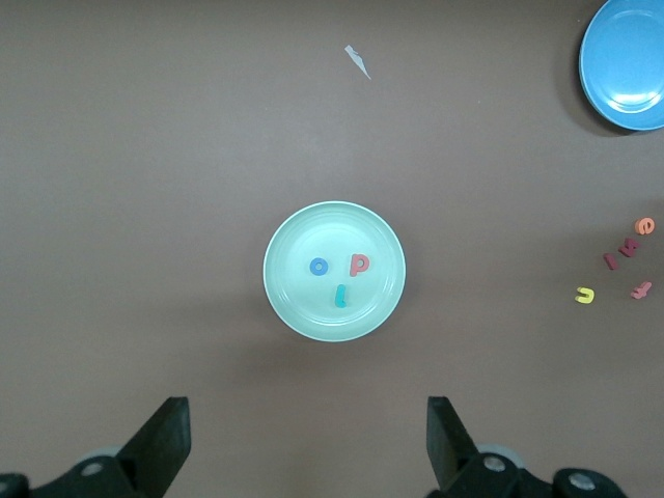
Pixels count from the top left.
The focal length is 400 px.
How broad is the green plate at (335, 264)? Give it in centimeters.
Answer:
20
